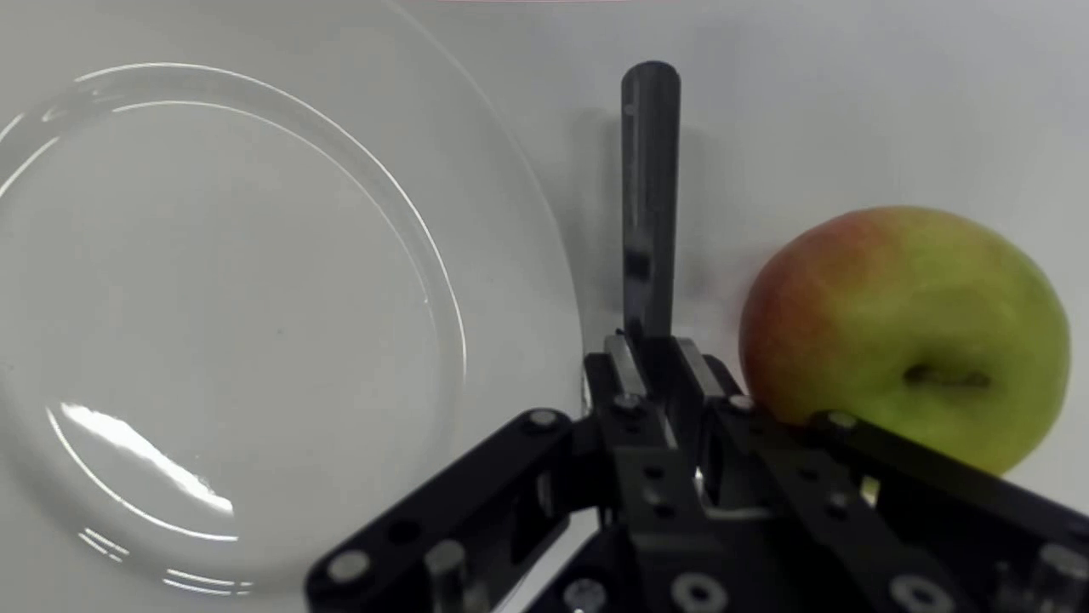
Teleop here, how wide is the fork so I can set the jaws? approximately 15 mm
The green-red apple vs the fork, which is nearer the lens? the green-red apple
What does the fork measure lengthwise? approximately 77 mm
